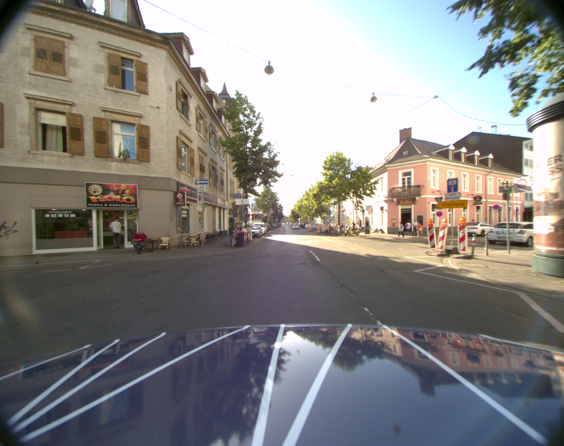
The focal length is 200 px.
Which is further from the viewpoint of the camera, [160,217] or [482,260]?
[160,217]

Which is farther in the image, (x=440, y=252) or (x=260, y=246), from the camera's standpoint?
(x=260, y=246)

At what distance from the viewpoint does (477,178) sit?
86.1 feet

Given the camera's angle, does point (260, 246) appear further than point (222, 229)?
No

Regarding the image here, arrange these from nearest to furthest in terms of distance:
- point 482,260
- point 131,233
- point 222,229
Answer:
1. point 482,260
2. point 131,233
3. point 222,229

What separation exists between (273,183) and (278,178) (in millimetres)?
1693

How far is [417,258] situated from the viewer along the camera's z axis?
914cm

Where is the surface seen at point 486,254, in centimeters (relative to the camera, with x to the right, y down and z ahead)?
(1041, 146, 1012)

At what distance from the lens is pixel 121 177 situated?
422 inches

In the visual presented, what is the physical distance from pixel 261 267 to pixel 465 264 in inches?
306

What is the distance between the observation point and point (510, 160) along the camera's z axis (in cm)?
3178

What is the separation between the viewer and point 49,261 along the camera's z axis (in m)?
9.51

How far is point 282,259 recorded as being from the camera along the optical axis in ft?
30.2

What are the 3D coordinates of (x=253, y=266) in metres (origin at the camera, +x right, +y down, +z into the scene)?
(-1.16, 1.63, 7.86)

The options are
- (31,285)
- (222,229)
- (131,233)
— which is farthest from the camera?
(222,229)

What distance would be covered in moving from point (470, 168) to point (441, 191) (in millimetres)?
6000

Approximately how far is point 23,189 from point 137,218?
4.52 m

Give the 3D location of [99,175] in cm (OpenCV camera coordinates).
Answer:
(-963, -260, 1040)

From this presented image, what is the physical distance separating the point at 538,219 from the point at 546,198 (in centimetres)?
59

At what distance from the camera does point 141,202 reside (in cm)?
1117

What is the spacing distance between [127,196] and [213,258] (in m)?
5.86

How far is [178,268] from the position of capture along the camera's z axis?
7.84 metres

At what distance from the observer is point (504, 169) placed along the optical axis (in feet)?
102
